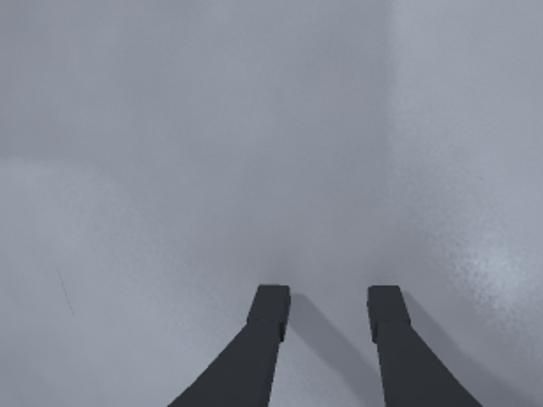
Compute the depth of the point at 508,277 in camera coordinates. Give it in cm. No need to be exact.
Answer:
11
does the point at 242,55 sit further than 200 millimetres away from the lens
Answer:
no
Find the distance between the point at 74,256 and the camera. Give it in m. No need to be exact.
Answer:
0.13
